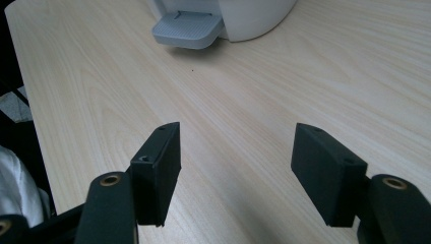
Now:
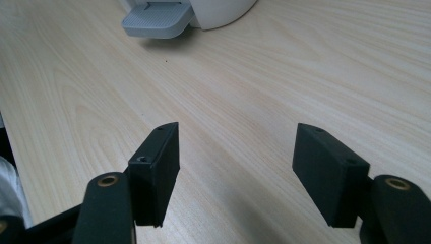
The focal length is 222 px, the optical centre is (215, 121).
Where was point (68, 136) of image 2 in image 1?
[94, 138]
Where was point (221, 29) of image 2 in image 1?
[248, 43]
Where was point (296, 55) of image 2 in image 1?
[325, 75]
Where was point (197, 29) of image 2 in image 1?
[224, 40]
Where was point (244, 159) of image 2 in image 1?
[269, 178]
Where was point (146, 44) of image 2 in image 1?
[174, 52]
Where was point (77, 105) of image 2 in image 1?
[103, 107]
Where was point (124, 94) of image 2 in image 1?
[150, 100]
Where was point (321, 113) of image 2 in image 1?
[350, 138]
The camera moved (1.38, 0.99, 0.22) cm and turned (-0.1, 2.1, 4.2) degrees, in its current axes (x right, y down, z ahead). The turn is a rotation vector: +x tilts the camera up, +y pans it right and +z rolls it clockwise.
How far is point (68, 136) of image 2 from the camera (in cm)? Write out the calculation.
Same point in image 1: (94, 138)
Lens distortion: small
With the camera's turn undone = (94, 138) rotated by (0.1, -2.1, -4.2) degrees = (85, 147)
Disparity in x = 85 − 68 = 17 px
Pixels from centre = 85 − 215 = -130 px
Depth = (focal length × move right − pixels from centre × move ahead) / disparity = (222 × 1.38 − (-130) × 0.22) / 17 = (306.36 − (-28.6)) / 17 = 334.96 / 17 = 19.7 cm
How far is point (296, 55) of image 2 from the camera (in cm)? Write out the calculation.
Same point in image 1: (325, 75)
Lens distortion: small
With the camera's turn undone = (325, 75) rotated by (0.1, -2.1, -4.2) degrees = (312, 68)
Disparity in x = 312 − 296 = 16 px
Pixels from centre = 312 − 215 = 97 px
Depth = (focal length × move right − pixels from centre × move ahead) / disparity = (222 × 1.38 − 97 × 0.22) / 16 = (306.36 − 21.34) / 16 = 285.02 / 16 = 17.8 cm
